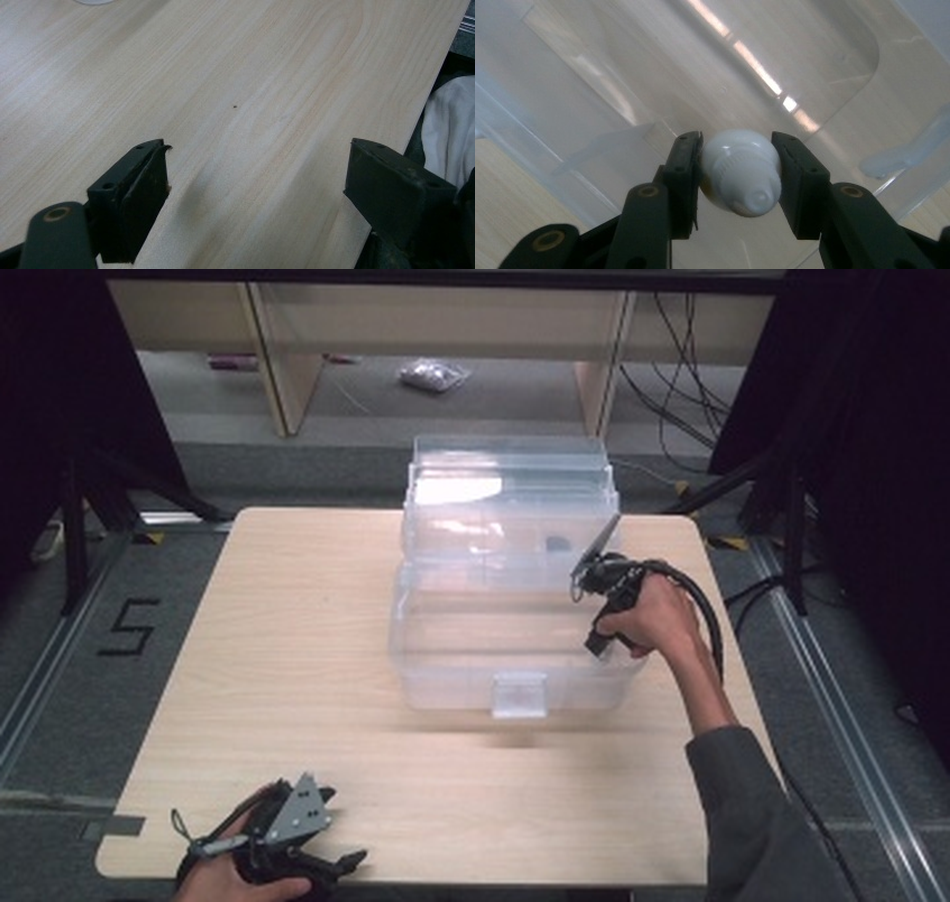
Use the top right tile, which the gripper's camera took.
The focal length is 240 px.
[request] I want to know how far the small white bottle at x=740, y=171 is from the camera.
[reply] 7 cm
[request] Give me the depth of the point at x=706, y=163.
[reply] 9 cm
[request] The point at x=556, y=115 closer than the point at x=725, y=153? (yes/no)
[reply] no
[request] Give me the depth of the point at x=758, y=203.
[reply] 7 cm
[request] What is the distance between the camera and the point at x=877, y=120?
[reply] 19 cm
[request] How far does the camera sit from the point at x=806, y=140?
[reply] 19 cm
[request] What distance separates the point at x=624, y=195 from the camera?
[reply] 20 cm
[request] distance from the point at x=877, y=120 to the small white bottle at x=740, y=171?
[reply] 16 cm
